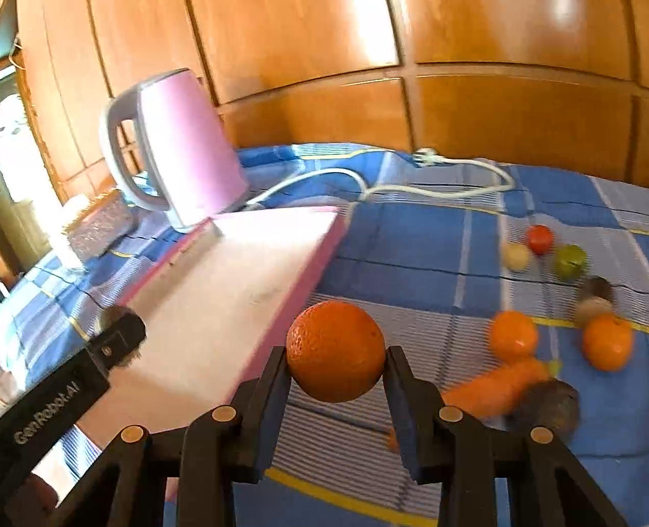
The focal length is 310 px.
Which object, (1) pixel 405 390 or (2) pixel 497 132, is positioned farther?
(2) pixel 497 132

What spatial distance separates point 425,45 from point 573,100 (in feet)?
0.795

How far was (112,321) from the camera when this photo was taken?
143 mm

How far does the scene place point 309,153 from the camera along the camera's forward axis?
0.530m

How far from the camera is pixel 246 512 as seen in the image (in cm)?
12.7

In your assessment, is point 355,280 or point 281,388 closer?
point 281,388

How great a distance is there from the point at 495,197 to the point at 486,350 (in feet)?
0.738

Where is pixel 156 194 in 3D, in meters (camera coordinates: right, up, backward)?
(-0.252, 0.104, -0.414)

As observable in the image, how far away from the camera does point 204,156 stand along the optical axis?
1.323 ft

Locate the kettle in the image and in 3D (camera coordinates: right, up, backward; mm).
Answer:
[190, 144], at (-187, 165, -387)

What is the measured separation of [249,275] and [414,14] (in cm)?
43.1

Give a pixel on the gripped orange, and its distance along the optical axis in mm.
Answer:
(335,351), 100 mm

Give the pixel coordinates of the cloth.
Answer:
(598, 424)

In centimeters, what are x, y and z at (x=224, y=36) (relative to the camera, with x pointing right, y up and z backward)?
(-19.3, 43.0, -45.8)

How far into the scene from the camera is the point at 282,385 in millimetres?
101

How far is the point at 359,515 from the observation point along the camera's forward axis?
0.119 meters

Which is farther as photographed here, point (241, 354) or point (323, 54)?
point (323, 54)

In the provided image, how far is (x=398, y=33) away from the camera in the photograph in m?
0.373

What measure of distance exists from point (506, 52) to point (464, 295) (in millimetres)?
371

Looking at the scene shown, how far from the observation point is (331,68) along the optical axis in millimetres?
442
